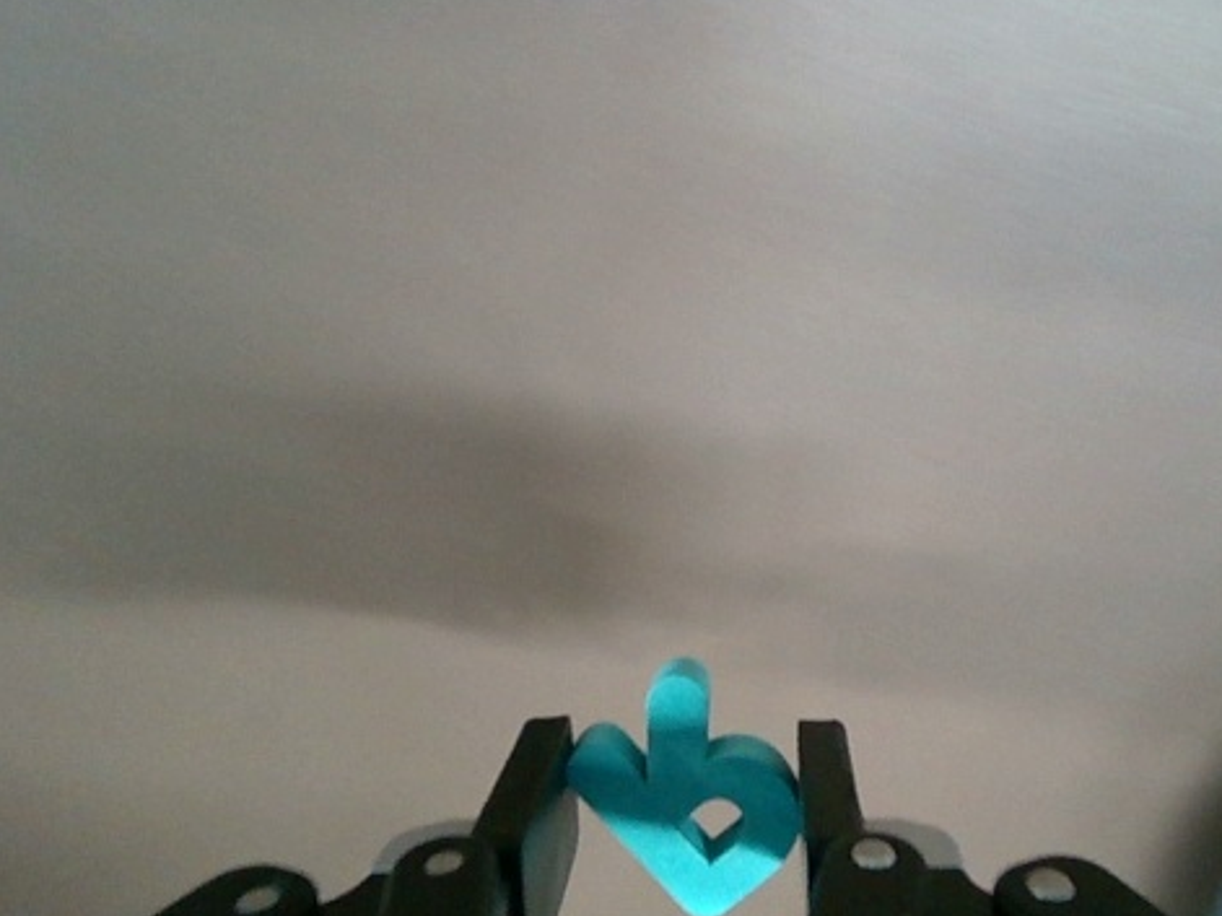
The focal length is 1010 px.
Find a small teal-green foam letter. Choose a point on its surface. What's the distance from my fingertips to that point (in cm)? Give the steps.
Where the fingertips would meet: at (684, 766), depth ≈ 16.4 cm
Small teal-green foam letter: at (686, 810), depth ≈ 14.6 cm
Ahead = object depth - fingertip depth = 14.6 - 16.4 = -1.8 cm
Right of the fingertips ≈ 0.1 cm
Down from the fingertips ≈ 0.0 cm
Distance = √(ahead² + right² + down²) = √((-1.8)² + 0.1² + 0.0²) = 1.8 cm
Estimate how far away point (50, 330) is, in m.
0.182
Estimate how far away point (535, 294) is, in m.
0.189
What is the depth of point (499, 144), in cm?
17.9
